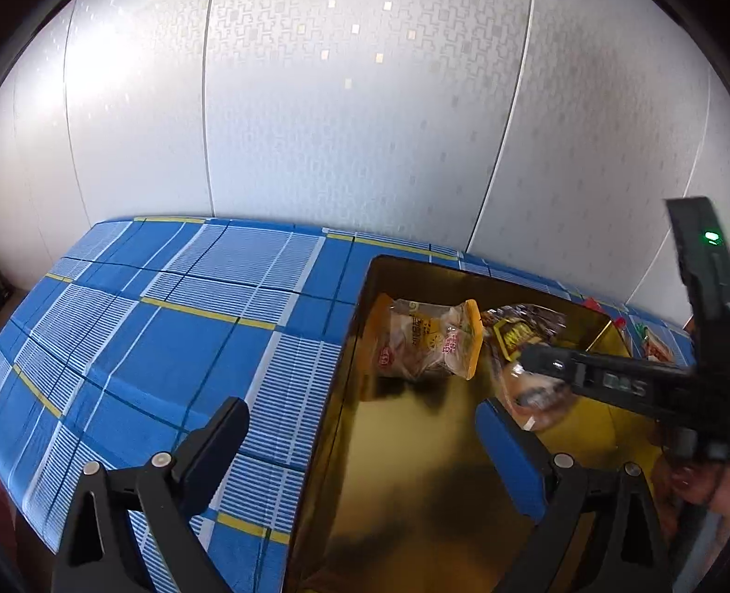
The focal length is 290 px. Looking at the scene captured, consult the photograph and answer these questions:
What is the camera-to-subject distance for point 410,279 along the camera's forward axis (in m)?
0.25

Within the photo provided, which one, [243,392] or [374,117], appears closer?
[243,392]

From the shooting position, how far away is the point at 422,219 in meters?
0.37

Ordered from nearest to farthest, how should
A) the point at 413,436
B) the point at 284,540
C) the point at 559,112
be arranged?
the point at 284,540, the point at 413,436, the point at 559,112

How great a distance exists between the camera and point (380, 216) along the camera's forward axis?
37.9cm

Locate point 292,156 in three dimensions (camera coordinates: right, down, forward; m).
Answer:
(-0.093, -0.183, 0.334)

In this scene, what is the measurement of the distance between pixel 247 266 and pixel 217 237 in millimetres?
92

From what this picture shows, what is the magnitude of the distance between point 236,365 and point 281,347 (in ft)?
0.13

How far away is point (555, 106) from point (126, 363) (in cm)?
53.9

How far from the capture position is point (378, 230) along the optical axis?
393 mm

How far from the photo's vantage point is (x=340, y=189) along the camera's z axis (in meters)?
0.36

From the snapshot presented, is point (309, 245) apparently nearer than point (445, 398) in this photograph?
No

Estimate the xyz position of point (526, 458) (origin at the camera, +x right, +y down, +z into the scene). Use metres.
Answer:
(0.050, 0.048, 0.067)

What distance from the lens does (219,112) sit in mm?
291

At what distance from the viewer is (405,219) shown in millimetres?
376

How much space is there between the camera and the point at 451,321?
0.21 m

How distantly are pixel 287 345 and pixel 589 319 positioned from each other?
0.30m

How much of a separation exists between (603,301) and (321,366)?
0.49 m

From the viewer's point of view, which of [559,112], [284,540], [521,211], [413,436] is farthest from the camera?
[521,211]

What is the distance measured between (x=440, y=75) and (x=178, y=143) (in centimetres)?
36.8

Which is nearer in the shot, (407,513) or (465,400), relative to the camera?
(407,513)

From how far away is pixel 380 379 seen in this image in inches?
8.23

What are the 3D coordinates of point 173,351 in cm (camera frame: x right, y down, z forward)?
(-16.6, 4.5, 20.4)
